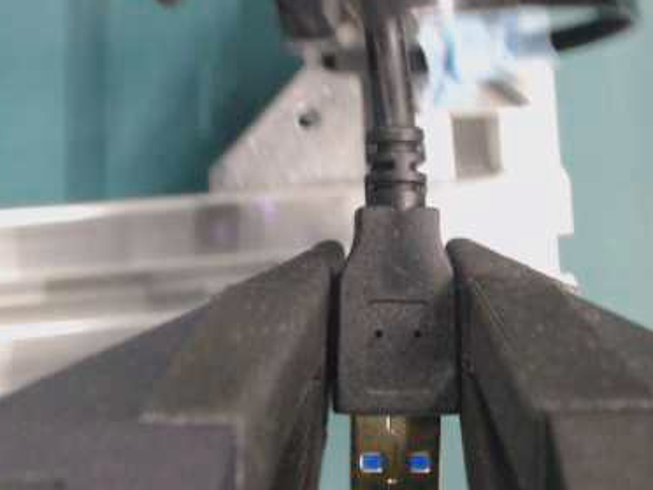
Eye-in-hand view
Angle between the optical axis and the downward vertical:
8 deg
